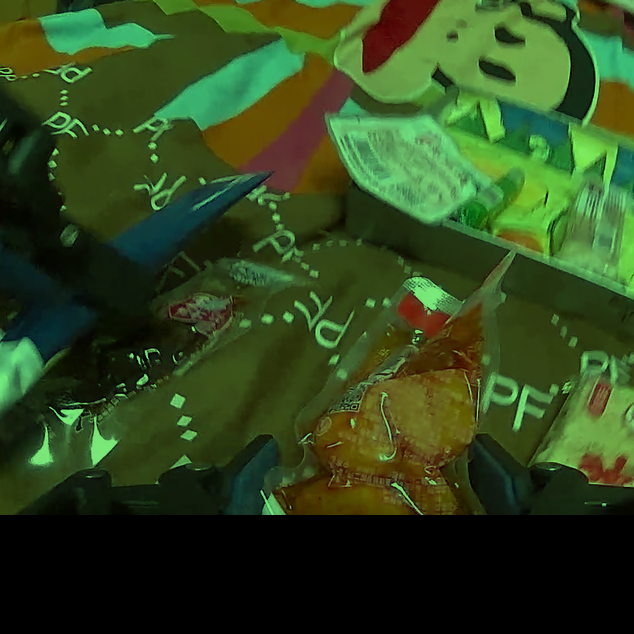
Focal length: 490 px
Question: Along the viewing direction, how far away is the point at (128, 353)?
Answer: approx. 0.168 metres

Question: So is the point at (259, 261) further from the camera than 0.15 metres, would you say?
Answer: yes

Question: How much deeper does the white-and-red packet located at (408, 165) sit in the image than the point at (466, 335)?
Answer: approx. 0.176 metres

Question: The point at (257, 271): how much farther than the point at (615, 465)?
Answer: approx. 0.078 metres

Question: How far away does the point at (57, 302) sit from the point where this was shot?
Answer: approx. 0.141 metres

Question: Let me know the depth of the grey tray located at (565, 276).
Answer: approx. 0.249 metres

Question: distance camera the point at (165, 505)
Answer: approx. 0.075 metres

